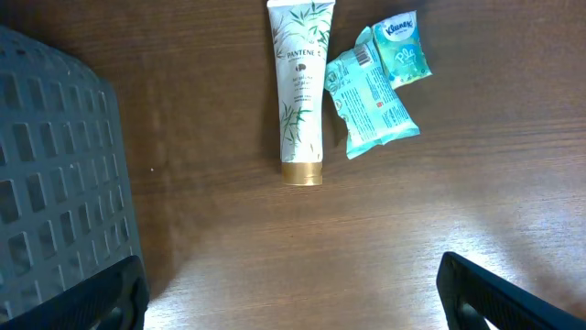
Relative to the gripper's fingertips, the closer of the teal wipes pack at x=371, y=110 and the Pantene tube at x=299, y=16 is the teal wipes pack.
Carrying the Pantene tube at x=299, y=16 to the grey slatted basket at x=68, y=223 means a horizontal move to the left in the frame.
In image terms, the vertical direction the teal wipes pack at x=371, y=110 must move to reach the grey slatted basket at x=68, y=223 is down.
